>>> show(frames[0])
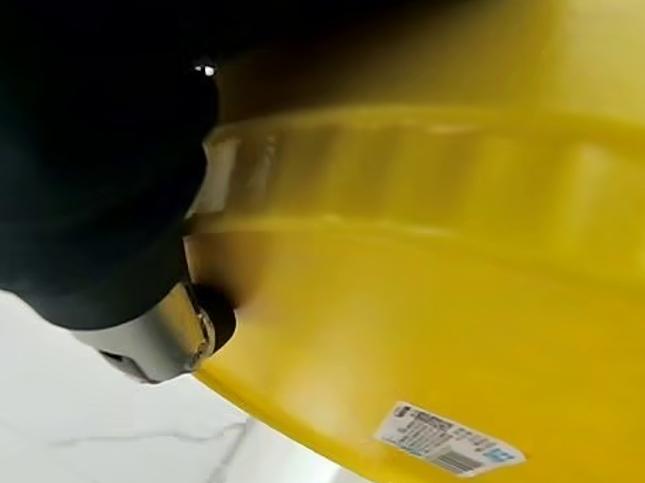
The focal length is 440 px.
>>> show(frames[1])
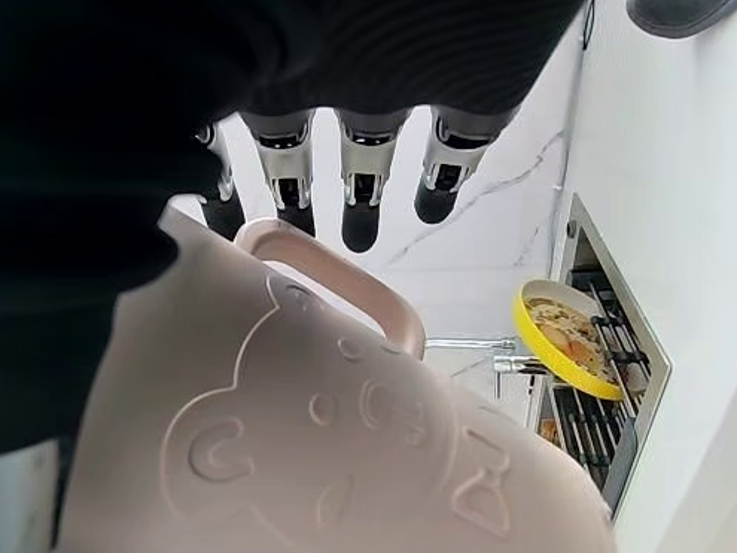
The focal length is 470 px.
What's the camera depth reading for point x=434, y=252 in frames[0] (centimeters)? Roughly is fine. 6 cm
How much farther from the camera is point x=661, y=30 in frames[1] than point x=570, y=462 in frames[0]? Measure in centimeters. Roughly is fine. 25 cm
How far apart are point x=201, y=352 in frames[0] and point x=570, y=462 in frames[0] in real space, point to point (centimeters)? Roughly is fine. 11 cm
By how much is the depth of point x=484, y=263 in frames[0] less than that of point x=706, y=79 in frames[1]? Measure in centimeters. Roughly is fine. 32 cm
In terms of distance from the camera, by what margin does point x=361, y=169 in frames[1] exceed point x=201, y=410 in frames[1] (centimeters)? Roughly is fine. 8 cm
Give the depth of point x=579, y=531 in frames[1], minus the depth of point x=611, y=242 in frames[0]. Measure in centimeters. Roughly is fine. 3 cm
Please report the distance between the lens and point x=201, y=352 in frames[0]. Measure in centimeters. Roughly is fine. 10 cm
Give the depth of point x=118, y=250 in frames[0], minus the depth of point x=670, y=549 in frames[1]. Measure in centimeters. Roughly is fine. -34 cm
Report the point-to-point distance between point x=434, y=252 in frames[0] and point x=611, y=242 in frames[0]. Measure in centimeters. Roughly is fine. 2 cm
